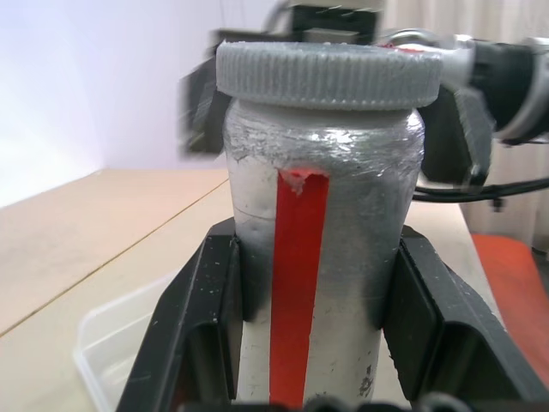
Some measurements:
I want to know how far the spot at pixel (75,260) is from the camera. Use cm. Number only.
39.5
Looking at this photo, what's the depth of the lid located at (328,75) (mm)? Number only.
57
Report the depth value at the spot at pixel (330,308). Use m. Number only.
0.073
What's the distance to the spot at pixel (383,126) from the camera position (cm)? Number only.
6.2
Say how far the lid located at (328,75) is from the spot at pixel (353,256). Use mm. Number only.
35
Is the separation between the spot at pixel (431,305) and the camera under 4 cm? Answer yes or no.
no
